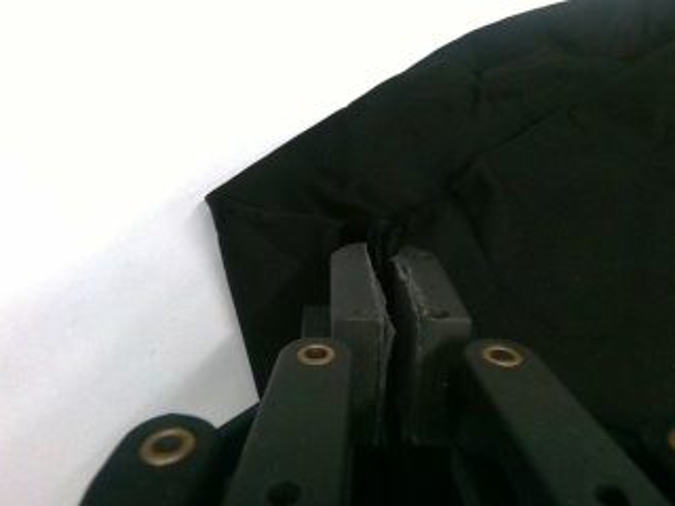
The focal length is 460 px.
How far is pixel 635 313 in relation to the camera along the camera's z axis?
10.9 centimetres

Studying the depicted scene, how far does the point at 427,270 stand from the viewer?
0.306 ft

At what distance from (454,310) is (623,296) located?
0.192ft

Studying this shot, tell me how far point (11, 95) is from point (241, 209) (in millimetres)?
92

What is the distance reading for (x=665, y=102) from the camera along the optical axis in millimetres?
144

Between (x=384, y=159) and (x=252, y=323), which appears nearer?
(x=252, y=323)

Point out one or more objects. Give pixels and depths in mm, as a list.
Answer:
- cloth (576,159): 133 mm

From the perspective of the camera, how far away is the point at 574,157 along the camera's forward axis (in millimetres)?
133

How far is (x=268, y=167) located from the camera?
0.390 ft

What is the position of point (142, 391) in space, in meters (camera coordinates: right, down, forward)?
(-0.047, 0.033, 0.109)

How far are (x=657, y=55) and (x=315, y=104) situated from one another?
118mm

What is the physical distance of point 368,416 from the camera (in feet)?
0.256

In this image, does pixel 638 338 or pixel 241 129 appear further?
pixel 241 129

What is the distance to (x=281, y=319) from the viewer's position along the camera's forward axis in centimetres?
9.8

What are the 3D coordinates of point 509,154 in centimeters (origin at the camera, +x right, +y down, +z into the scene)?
(4.9, -2.8, 13.1)

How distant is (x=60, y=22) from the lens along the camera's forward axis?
151 mm

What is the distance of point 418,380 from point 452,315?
0.013 metres
